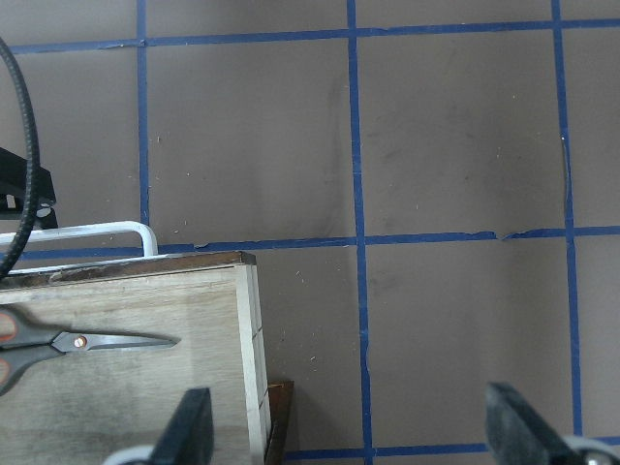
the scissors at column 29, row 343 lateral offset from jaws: left 214mm
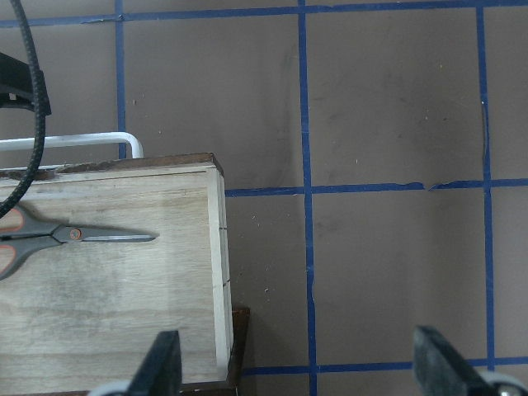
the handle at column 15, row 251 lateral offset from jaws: left 269mm
